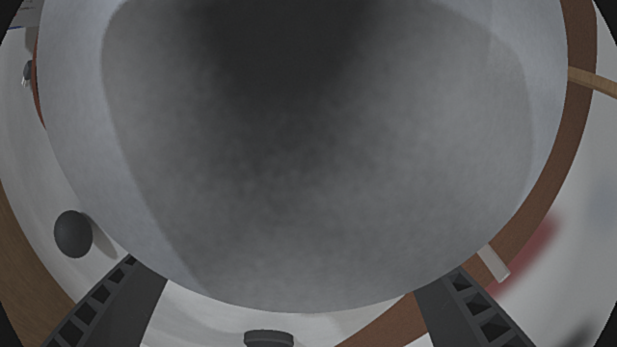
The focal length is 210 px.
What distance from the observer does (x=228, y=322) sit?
253mm

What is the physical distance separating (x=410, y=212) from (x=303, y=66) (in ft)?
0.047

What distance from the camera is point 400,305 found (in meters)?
1.977

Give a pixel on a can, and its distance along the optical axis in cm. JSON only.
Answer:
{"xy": [302, 136], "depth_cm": 1.2}

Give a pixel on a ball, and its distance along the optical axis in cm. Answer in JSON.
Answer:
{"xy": [83, 230], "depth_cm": 12.3}

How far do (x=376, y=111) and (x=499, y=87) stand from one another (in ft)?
0.041

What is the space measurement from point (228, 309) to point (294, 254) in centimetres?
30.0

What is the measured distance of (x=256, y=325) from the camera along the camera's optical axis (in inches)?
10.17

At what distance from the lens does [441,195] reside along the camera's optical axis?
1.6 cm

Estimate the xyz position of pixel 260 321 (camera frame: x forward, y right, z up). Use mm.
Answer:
(250, -71, -221)

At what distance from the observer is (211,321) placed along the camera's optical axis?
253mm

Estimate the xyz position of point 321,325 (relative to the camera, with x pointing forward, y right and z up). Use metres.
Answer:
(0.270, 0.021, -0.243)

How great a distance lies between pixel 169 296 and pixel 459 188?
0.342 meters

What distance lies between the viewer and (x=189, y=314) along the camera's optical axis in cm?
24.3

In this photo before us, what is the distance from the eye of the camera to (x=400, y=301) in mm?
1914

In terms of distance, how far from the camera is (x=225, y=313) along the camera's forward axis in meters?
0.236
